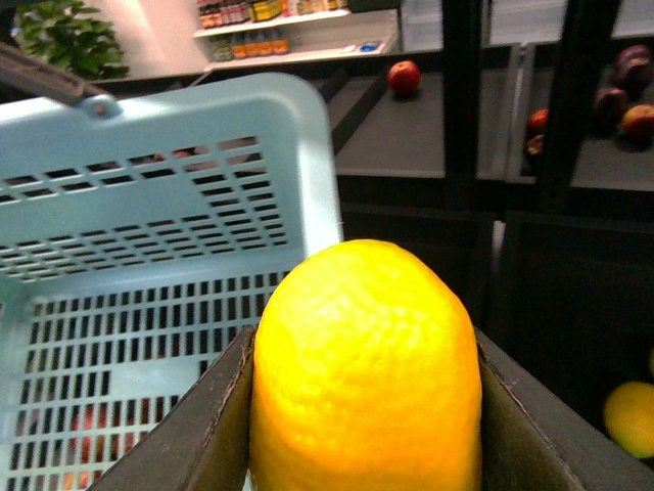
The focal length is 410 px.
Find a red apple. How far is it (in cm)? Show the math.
Pixel: (404, 76)
Edges: (396, 63), (413, 96)
Apparent size = √((413 - 396)² + (96 - 63)²) = 37 px
Actual size ≈ 11.6 cm
Distance from the camera = focal length · actual size / apparent size = 410 · 11.6 / 37 = 128.5 cm
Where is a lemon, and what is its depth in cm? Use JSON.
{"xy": [365, 337], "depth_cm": 7.2}
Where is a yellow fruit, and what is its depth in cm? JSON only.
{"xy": [629, 418], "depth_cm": 46.6}
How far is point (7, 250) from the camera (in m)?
0.340
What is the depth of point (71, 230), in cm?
32.4
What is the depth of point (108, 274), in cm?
39.4
